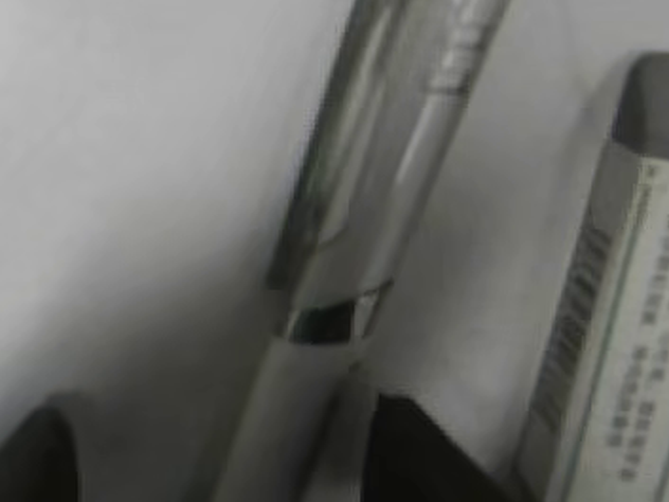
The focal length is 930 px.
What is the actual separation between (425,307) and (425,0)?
3.8 cm

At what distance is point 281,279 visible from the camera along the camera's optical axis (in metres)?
0.11

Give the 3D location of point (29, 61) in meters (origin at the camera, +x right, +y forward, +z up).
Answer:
(-0.034, 0.101, 0.021)

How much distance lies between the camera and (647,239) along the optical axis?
108 millimetres

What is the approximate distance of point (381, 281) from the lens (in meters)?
0.11

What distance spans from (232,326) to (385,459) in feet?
0.08

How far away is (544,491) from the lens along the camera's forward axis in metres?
0.12

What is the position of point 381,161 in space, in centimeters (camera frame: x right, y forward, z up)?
(0.5, 10.2, 1.0)

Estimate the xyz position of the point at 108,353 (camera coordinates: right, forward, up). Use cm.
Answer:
(-2.8, 11.4, -1.3)

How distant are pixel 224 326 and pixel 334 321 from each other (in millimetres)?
15

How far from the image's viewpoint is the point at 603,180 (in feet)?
0.36

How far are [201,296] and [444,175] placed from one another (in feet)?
0.11

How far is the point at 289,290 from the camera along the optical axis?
108mm

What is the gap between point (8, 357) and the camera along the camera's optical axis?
0.11 metres

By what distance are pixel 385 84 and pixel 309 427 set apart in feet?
0.14

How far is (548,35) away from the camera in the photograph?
108 millimetres

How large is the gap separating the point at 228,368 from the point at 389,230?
0.03 metres

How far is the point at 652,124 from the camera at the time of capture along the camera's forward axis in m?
0.11
